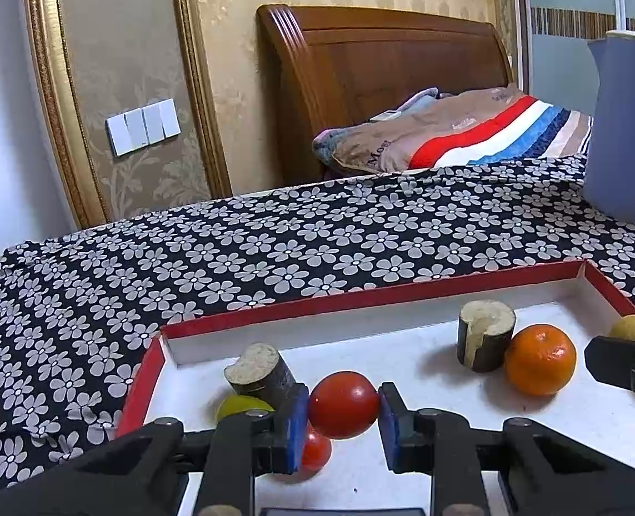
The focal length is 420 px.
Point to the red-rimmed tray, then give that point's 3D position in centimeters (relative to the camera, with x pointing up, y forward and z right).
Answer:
(608, 285), at (-1.6, 24.2, 20.6)

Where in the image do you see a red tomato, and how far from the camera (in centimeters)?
(343, 404), 13.7 centimeters

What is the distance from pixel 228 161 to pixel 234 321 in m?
0.922

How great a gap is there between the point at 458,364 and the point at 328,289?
0.136m

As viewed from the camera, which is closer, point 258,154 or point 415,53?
point 258,154

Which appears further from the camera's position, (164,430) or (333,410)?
(333,410)

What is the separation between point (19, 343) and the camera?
33.5cm

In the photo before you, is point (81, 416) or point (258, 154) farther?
point (258, 154)

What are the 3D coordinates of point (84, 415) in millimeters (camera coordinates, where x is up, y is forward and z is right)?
(-105, 241, -164)

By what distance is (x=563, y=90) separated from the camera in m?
2.744

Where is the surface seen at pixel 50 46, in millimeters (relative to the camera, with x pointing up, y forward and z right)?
(440, 634, -544)

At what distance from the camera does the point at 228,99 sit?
106.0cm

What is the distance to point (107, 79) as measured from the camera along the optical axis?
2.526ft

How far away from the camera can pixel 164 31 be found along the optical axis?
0.835m

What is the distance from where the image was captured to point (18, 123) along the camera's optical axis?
2.340ft

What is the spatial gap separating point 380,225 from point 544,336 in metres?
0.250

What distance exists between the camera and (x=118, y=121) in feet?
2.667

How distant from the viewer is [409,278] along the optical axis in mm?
346

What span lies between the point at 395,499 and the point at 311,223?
1.070 ft
